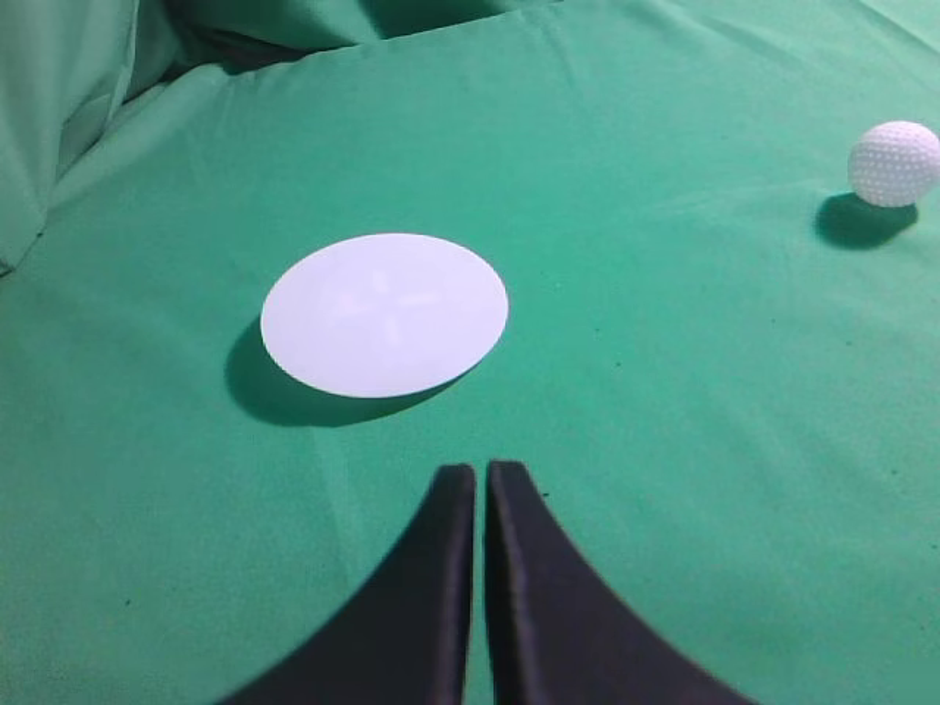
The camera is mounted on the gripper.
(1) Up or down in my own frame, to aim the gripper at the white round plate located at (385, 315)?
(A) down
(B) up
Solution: (A)
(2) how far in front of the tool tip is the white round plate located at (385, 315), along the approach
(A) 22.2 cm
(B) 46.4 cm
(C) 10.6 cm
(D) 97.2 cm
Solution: (A)
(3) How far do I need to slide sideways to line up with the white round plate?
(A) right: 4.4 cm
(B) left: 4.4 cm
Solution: (B)
